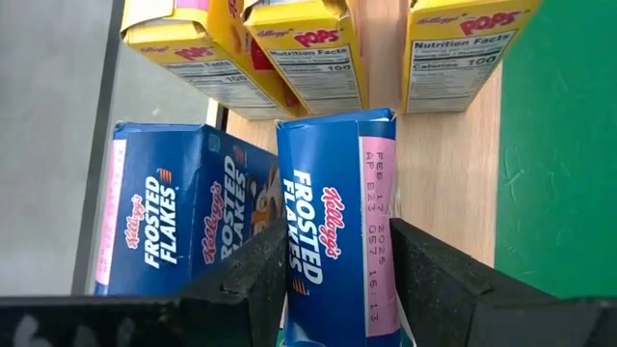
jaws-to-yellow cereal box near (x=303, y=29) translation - 1 cm to the left, then 7 cm up, then 3 cm forward.
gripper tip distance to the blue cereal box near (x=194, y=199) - 5 cm.
